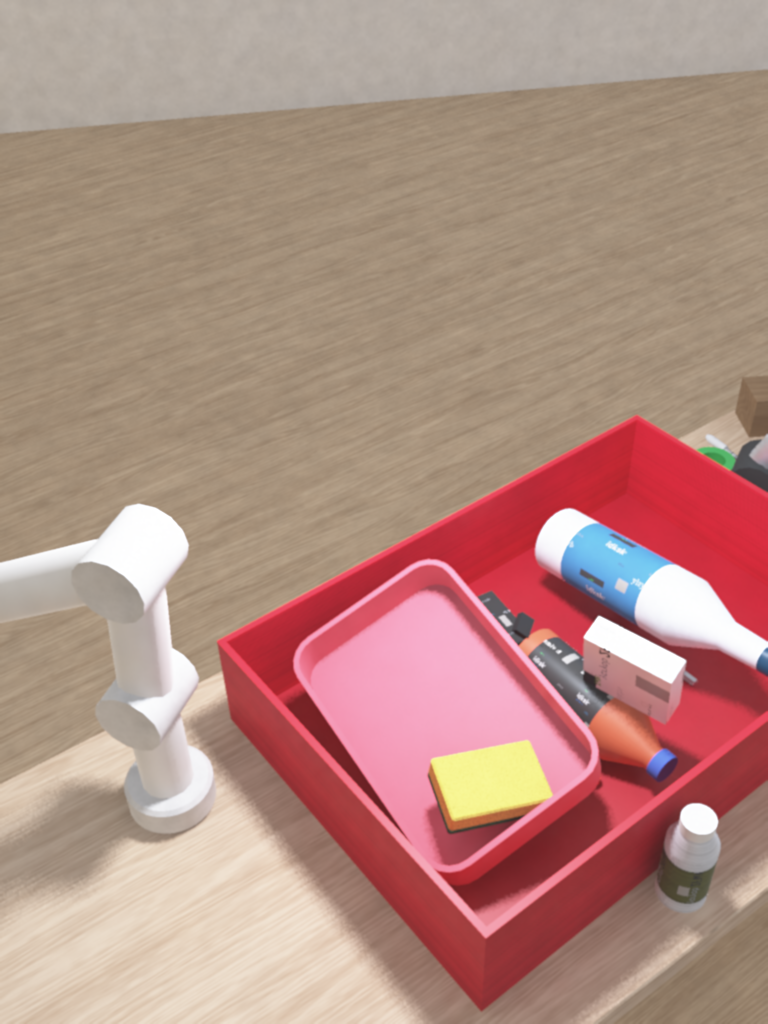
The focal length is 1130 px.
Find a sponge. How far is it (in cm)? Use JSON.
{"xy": [488, 786], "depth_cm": 101.9}
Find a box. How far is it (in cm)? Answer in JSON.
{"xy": [633, 670], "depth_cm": 104.6}
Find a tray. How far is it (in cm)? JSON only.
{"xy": [441, 700], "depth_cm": 112.6}
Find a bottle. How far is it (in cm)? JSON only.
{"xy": [599, 708], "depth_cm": 110.3}
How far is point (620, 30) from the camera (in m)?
4.29
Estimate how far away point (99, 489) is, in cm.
256.5
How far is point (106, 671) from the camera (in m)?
2.14
